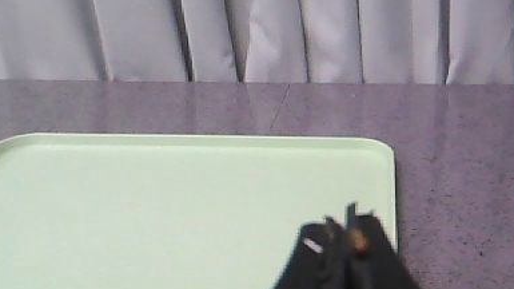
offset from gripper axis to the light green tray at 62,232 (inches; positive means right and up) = [-8, -8]
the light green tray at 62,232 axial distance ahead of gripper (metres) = 0.33
